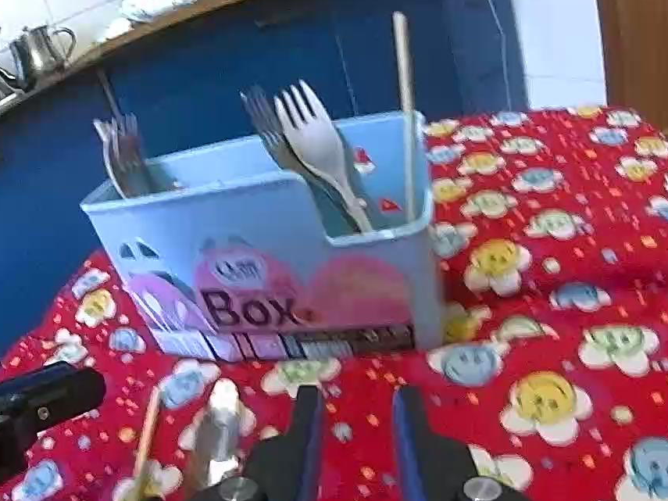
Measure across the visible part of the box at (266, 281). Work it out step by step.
Physical span ≈ 12.7 cm
Endpoints: (248, 137), (277, 359)
Span in the image = √((277 - 248)² + (359 - 137)²) = 224 px
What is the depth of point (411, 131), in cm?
23.0
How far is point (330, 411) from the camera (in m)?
0.224
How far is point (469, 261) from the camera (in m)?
0.289
